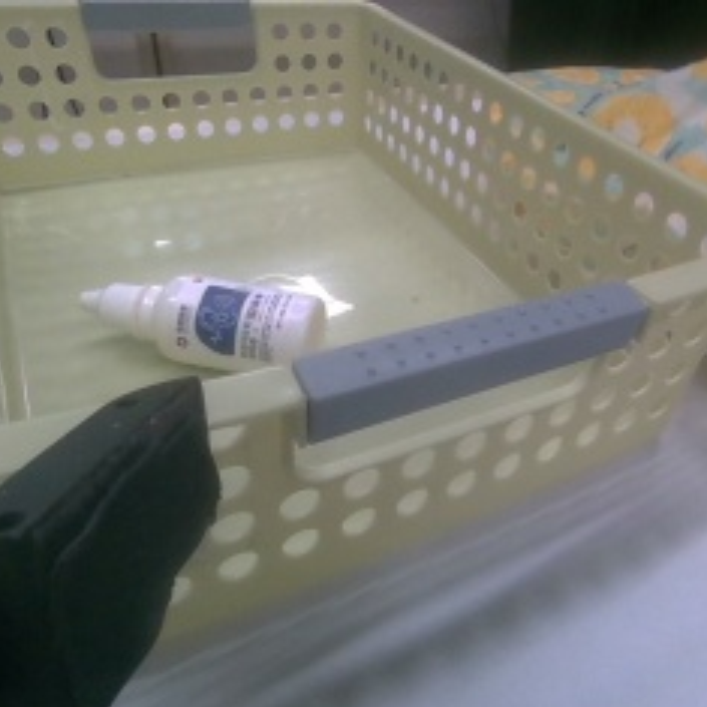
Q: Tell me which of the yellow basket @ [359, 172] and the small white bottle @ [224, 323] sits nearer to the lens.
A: the small white bottle
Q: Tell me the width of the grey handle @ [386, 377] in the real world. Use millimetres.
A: about 15 millimetres
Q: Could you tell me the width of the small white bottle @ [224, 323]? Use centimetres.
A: about 2.9 centimetres
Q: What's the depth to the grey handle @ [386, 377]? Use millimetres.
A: about 118 millimetres
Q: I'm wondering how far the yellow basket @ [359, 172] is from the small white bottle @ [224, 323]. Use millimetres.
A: about 182 millimetres
